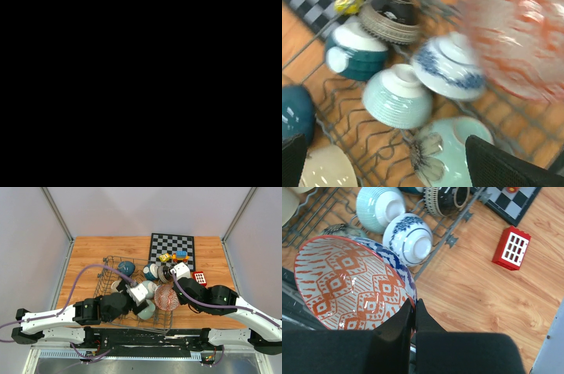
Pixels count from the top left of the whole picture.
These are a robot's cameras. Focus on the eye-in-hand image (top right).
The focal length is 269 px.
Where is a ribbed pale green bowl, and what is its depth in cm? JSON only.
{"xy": [395, 99], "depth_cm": 37.5}
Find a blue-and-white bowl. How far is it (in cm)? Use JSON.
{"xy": [450, 67], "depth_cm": 35.7}
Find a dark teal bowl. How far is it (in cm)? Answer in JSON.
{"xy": [285, 114], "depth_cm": 42.8}
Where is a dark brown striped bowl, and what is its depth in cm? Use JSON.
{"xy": [391, 14], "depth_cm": 42.4}
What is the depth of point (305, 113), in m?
0.44
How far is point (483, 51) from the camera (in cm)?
18.8
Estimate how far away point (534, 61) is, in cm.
19.1
